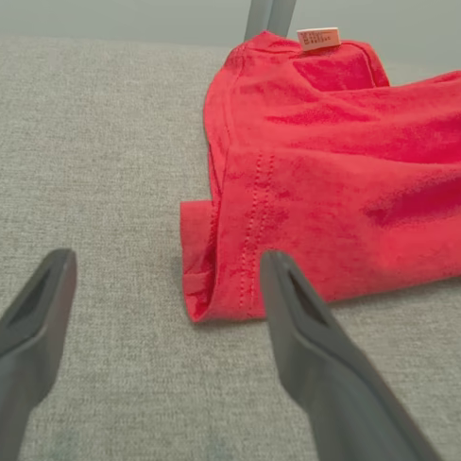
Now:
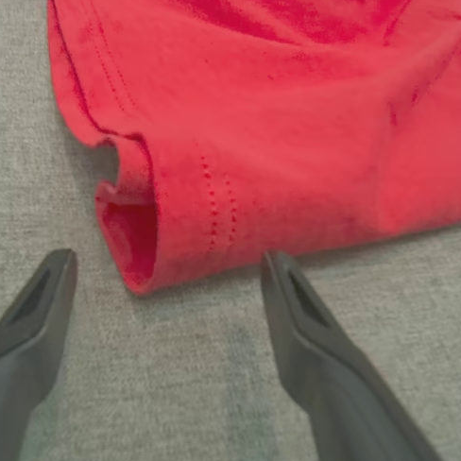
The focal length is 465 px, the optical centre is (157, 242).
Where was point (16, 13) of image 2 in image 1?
[198, 166]
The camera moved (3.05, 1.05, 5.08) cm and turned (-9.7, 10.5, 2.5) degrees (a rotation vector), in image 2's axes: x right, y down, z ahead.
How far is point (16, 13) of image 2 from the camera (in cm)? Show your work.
Match in image 1: (198, 166)
Lens distortion: small
With the camera's turn undone = (198, 166) rotated by (9.7, -10.5, -2.5) degrees = (107, 82)
Parallax in x = 107 - 16 = 91 px
Pixels from centre = 107 - 157 = -50 px
Depth = (focal length · move right - pixels from centre · move ahead) / parallax = (465 · 3.05 - (-50) · 5.08) / 91 = (1418.25 - (-254)) / 91 = 1672.25 / 91 = 18.4 cm
